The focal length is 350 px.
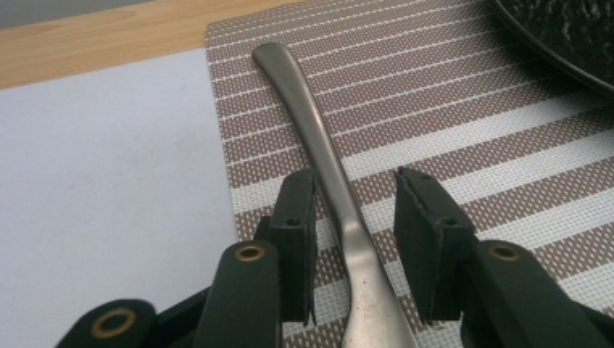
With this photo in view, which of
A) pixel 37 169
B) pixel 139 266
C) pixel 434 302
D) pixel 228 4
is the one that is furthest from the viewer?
pixel 228 4

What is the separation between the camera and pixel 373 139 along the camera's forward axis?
5.58 inches

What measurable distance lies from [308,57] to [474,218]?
0.108m

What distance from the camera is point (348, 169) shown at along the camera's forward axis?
13.4 cm

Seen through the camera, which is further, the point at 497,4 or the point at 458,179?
the point at 497,4

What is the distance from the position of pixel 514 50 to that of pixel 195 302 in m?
0.179

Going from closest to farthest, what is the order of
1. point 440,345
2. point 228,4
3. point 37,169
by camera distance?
point 440,345 → point 37,169 → point 228,4

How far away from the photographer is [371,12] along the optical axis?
19.3cm

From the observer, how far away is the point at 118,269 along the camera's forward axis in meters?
0.119

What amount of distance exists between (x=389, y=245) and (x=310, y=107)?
67mm

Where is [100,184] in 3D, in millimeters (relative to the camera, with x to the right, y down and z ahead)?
(-81, 4, 140)

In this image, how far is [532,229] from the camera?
0.115 metres

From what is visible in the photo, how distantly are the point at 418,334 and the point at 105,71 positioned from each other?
0.601 ft

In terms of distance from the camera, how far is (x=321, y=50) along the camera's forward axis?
17.6 centimetres

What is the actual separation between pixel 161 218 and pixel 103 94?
0.080 m

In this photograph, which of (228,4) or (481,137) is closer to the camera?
(481,137)

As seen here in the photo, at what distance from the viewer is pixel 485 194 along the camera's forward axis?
0.406 feet

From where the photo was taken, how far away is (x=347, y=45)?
0.581 ft

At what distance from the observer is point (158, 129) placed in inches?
6.06

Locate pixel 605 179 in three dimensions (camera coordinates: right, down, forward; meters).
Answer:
(0.110, 0.002, 0.123)

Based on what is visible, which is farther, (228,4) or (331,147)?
(228,4)

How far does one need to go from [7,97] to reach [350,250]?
0.180m

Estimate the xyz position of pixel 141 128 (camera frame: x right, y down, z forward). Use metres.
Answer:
(-0.072, -0.020, 0.156)
